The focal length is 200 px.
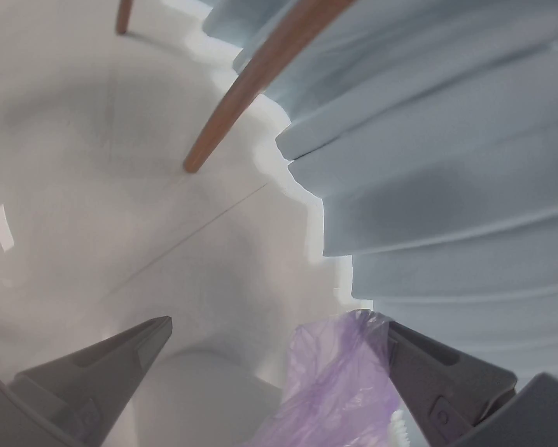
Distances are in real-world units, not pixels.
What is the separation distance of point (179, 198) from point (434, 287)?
54.4cm

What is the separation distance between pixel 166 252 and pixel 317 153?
0.313m

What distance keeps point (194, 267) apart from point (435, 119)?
16.60 inches

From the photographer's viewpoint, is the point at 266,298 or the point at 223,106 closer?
the point at 223,106

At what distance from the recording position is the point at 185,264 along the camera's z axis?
27.8 cm

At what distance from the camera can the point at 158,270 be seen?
0.249 metres

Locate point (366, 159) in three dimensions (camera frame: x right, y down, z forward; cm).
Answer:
(16.0, -11.3, 34.0)

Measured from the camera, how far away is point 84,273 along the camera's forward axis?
0.591 ft

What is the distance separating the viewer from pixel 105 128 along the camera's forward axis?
0.215 meters

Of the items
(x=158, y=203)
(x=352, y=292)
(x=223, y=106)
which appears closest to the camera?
(x=223, y=106)

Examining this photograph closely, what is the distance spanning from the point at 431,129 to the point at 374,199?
0.181 m

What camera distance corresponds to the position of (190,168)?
29.0cm

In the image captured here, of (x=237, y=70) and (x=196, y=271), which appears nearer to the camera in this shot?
(x=196, y=271)

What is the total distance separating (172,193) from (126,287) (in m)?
0.153

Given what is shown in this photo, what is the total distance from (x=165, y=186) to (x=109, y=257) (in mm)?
131

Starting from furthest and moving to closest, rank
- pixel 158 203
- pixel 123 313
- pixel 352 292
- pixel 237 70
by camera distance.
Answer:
pixel 352 292 > pixel 237 70 > pixel 158 203 > pixel 123 313

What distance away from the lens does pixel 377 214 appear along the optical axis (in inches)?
15.31

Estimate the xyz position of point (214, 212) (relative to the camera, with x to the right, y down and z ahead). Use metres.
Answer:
(-0.107, -0.018, 0.326)

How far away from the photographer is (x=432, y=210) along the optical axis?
0.307m

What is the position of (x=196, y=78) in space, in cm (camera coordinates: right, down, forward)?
(-16.6, -30.2, 33.6)

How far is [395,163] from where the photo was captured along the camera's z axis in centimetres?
33.7

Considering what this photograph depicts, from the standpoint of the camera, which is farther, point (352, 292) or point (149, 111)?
point (352, 292)

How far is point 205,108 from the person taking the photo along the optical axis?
0.343 metres
